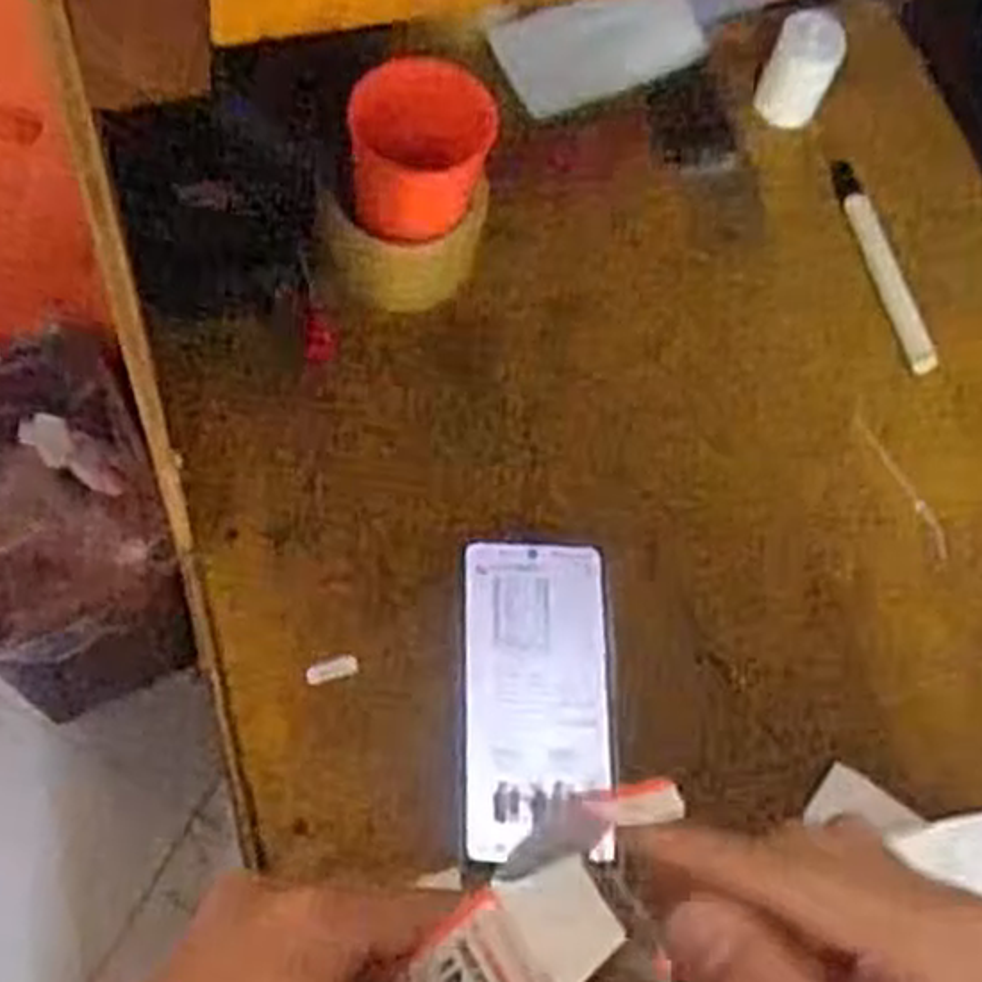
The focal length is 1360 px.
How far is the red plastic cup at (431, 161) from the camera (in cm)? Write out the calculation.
Edge pixels: (422, 56), (422, 243)
Real size ≈ 9.6 cm
Size in pixels = 243 − 56 = 187 px
Distance from the camera = focal length × real size ÷ size in pixels = 1360 × 9.6 ÷ 187 = 69.8 cm
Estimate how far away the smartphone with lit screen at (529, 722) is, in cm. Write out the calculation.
Edge pixels: (502, 542), (502, 863)
Real size ≈ 15.7 cm
Size in pixels = 863 − 542 = 321 px
Distance from the camera = focal length × real size ÷ size in pixels = 1360 × 15.7 ÷ 321 = 66.5 cm
